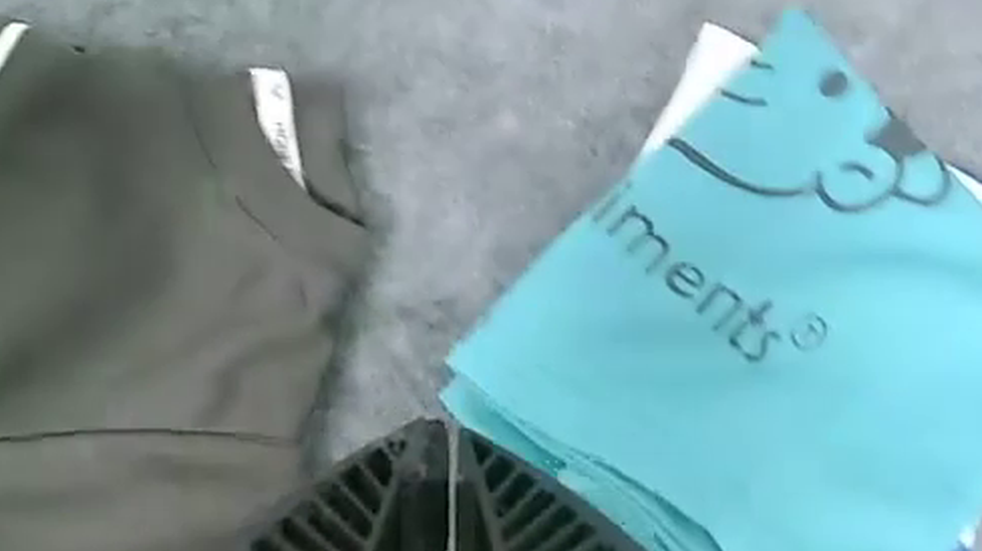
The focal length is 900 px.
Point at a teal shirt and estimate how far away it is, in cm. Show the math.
Position in the image: (789, 354)
Edges: (608, 195), (967, 526)
Size in pixels = sqrt((967 - 608)^2 + (526 - 195)^2) = 488 px
Physical size: about 14.5 cm
Depth = focal length * physical size / size in pixels = 900 * 14.5 / 488 = 26.7 cm
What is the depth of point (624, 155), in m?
0.324
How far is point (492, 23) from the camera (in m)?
0.319
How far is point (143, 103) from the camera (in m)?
0.292
